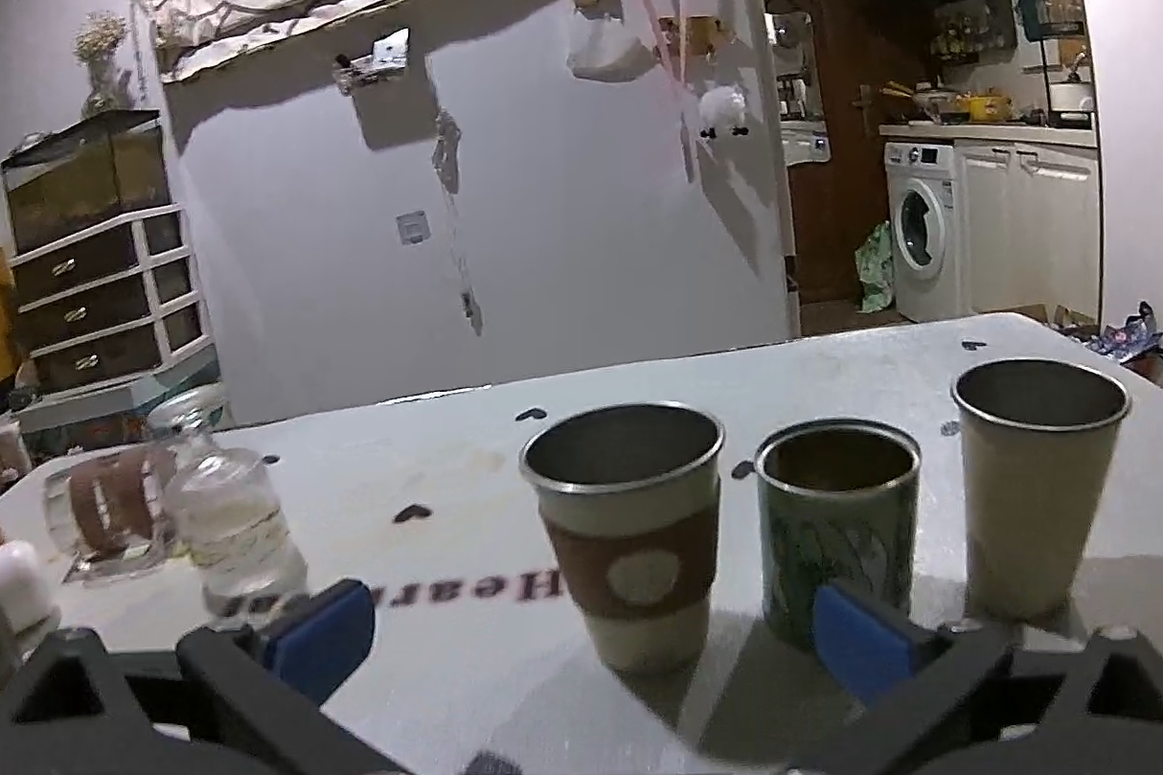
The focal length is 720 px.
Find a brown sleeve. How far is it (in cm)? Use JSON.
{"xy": [634, 532], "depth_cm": 26.2}
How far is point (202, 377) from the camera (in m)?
1.22
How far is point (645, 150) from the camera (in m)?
1.18
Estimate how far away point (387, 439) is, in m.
0.61
